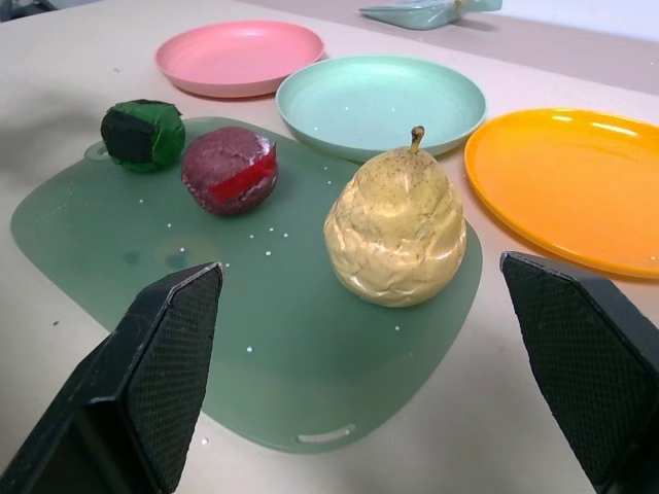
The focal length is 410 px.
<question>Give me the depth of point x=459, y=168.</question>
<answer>Roughly 32.2 cm.</answer>
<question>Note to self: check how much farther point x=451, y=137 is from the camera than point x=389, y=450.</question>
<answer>Roughly 16.9 cm.</answer>
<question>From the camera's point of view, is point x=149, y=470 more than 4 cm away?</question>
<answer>Yes.</answer>
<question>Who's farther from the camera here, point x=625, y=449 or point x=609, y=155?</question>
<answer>Point x=609, y=155.</answer>
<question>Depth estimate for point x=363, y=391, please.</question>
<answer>Roughly 19.1 cm.</answer>
